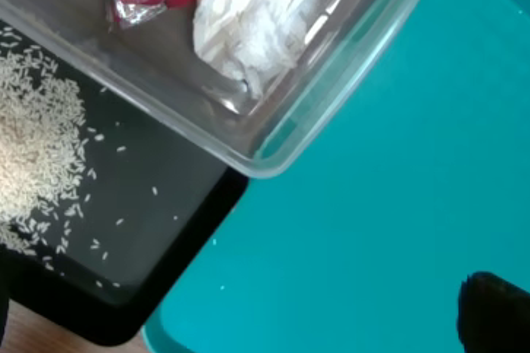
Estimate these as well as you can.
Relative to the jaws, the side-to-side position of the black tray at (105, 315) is 11 cm left.
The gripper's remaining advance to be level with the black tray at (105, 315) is 21 cm.
